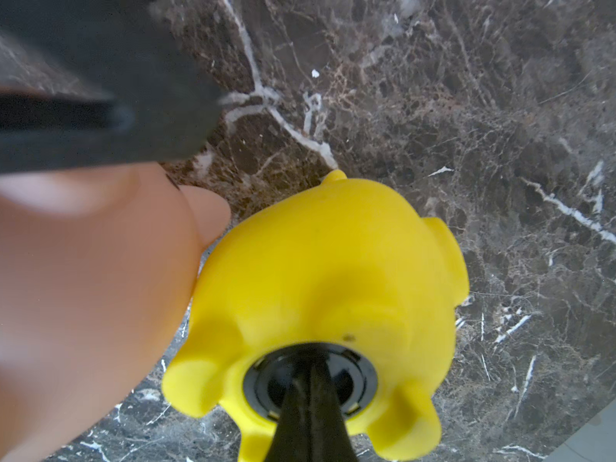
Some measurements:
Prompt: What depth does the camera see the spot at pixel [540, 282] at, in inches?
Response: ~9.0 inches

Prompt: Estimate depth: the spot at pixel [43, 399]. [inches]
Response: ~2.5 inches

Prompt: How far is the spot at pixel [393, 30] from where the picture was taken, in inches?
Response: ~5.6 inches

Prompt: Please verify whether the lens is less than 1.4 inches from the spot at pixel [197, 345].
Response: No

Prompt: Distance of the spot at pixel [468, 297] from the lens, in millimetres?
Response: ~218 millimetres

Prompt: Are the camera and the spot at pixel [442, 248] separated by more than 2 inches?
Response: Yes

